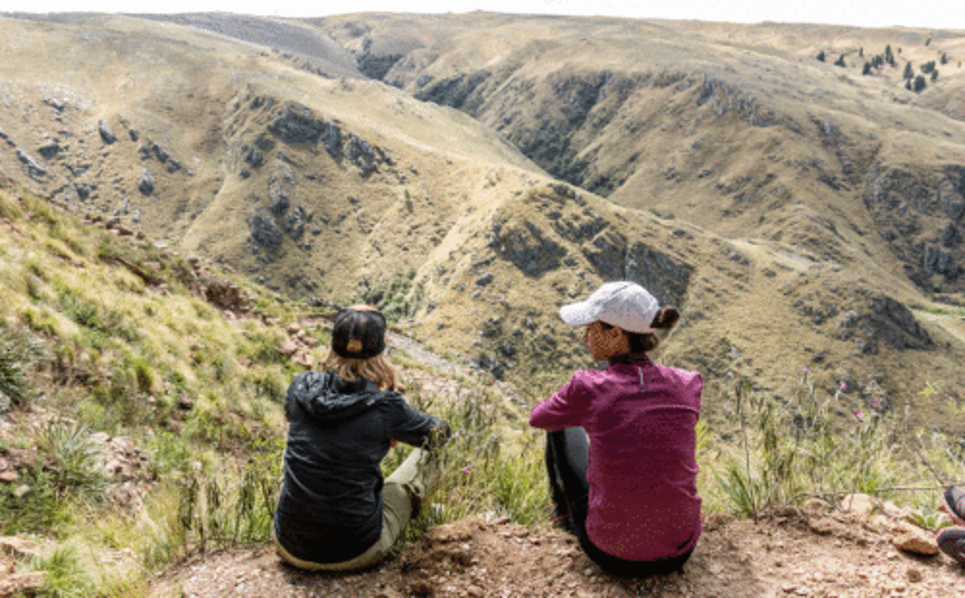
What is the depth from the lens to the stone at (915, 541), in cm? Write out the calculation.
Edge pixels: (893, 532), (939, 550)
Physical size across the view ≈ 24.4 cm
Apparent size = √((939 - 893)² + (550 - 532)²) = 49 px
Focal length ≈ 520 px
Distance = focal length × physical size / apparent size = 520 × 24.4 / 49 = 258.9 cm
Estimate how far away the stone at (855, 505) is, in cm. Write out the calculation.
Edge pixels: (840, 506), (874, 506)
Physical size across the view ≈ 20.2 cm
Apparent size = 874 - 840 = 34 px
Distance = focal length × physical size / apparent size = 520 × 20.2 / 34 = 308.9 cm
